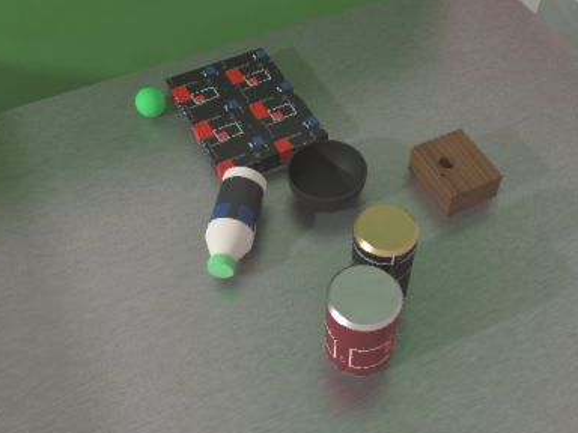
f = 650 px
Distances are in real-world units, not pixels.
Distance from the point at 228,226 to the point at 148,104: 26 centimeters
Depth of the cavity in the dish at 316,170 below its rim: 4 centimeters
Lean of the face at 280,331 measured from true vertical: 90°
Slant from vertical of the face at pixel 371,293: 90°
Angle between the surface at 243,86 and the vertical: 90°
